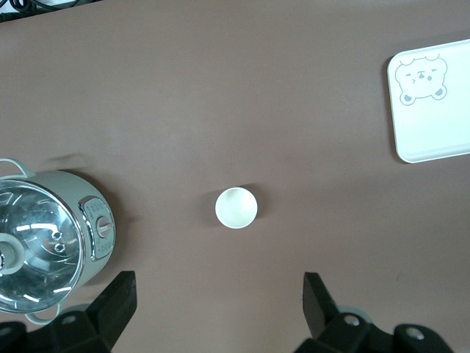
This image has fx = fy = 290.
To line the gripper up with the cup, it needs to move 7 millimeters right.
Counting only the direction the gripper points, the cup is ahead of the jaw tips by 403 millimeters.
